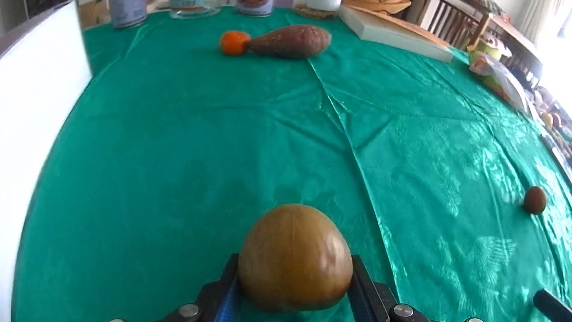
Horizontal move in the image needed to bring the green cloth @ (183, 140) to the sweet potato: right.
For the sweet potato versus the green cloth @ (183, 140) in the camera frame, the vertical direction is up.
Moving the green cloth @ (183, 140) over to the yellow-brown fruit @ (296, 262) requires a horizontal shift in the frame to the right.
